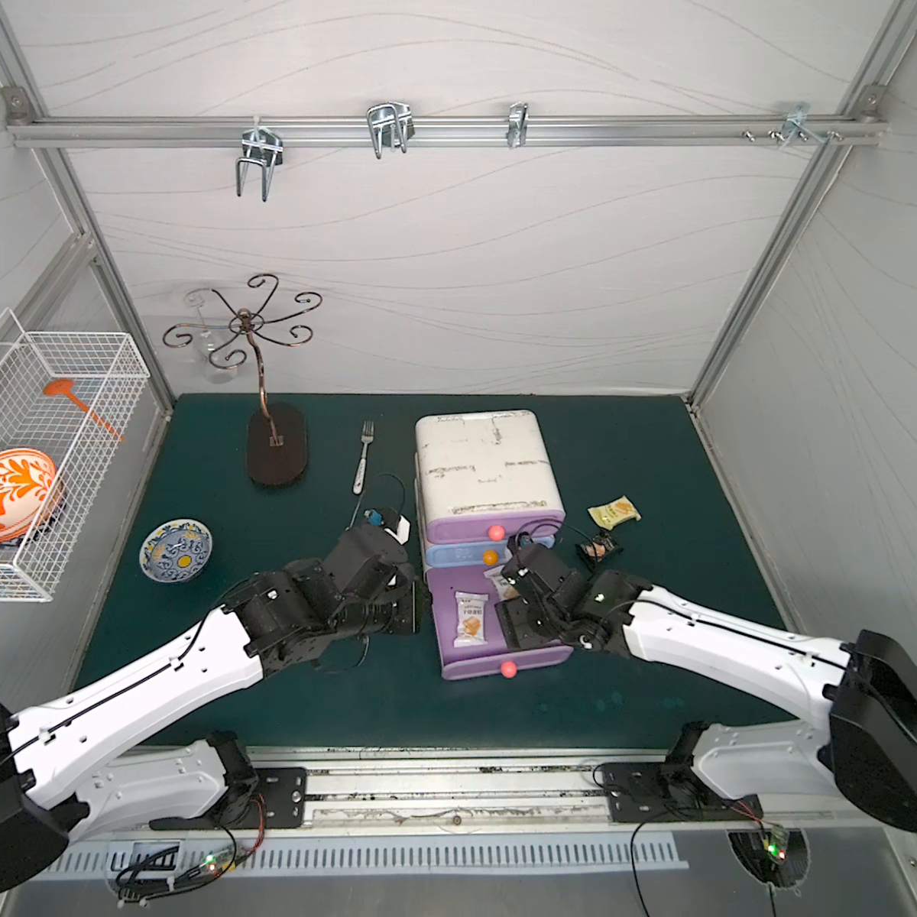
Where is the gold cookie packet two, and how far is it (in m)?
(609, 516), 1.031 m
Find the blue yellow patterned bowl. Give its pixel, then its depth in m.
(176, 550), 0.975 m
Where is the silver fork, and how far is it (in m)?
(367, 434), 1.162 m
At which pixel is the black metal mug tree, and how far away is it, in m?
(276, 441), 1.129 m
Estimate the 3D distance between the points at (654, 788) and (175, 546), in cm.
82.6
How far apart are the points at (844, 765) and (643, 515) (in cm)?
61.2
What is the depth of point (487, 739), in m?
0.80
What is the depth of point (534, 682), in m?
0.86
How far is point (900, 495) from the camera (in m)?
0.76
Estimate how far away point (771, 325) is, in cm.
104.5
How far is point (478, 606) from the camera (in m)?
0.90
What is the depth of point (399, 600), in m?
0.65
